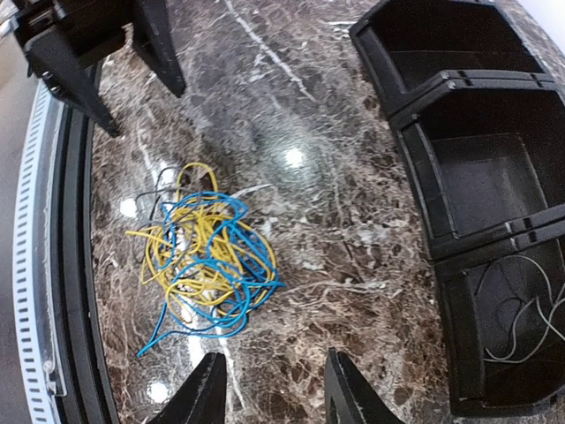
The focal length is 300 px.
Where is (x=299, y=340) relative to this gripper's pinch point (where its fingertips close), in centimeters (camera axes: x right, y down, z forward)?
(1.9, 4.5, 12.1)

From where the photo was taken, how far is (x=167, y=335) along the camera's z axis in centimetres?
22.3

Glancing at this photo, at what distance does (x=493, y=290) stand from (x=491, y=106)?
0.516ft

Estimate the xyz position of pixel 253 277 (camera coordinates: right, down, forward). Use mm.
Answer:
(-16, 50, 229)

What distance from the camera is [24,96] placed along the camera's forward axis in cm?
34.0

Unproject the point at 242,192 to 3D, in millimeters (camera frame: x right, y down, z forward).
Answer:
(-27, -17, 256)

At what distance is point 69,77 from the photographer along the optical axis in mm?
131

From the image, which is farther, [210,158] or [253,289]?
[210,158]

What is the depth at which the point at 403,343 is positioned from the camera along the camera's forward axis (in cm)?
20.6

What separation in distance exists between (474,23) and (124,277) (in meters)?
0.448

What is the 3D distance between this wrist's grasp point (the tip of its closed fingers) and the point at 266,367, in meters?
0.134

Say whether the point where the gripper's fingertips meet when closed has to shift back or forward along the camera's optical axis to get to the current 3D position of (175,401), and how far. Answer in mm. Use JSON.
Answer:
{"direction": "back", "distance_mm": 30}

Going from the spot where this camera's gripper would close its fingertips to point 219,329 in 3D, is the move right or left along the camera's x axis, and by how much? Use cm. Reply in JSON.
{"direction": "left", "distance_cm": 4.3}

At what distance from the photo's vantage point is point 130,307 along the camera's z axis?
9.16 inches

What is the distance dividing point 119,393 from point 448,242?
29.1cm

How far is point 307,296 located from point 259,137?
146 mm

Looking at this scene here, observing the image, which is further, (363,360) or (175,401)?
(363,360)

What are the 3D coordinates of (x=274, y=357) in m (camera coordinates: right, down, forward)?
(0.000, 0.110, 0.212)

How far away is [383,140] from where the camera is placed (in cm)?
26.0

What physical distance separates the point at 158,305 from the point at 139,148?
0.507ft

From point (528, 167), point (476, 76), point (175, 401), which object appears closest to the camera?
point (175, 401)

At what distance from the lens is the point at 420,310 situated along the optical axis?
0.696ft

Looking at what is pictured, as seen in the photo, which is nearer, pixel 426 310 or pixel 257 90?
pixel 426 310

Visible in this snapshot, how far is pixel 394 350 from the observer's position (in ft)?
0.672

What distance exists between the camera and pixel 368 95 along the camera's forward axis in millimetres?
277

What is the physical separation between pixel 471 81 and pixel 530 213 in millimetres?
147

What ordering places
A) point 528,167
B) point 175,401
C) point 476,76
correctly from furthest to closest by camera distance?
point 528,167 > point 476,76 > point 175,401
